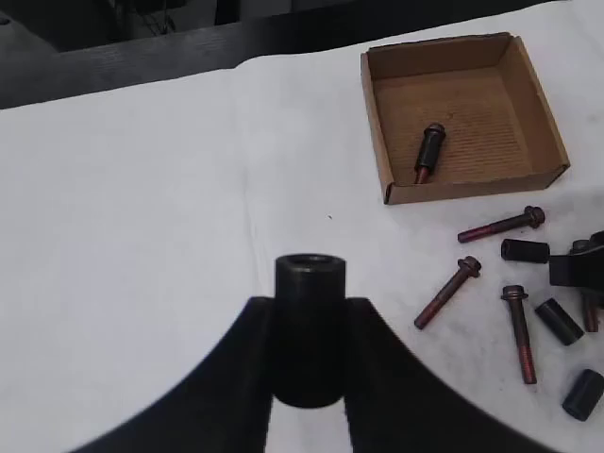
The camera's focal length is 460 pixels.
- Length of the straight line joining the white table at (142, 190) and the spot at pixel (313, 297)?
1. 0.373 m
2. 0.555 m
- 1.
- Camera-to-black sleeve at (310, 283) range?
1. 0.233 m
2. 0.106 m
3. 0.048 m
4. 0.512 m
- 2.
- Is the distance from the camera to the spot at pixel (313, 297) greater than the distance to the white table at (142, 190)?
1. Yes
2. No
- 2.
